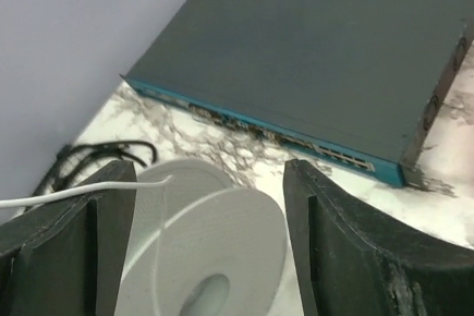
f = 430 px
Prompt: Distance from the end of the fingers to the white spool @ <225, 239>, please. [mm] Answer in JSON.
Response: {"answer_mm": 192}

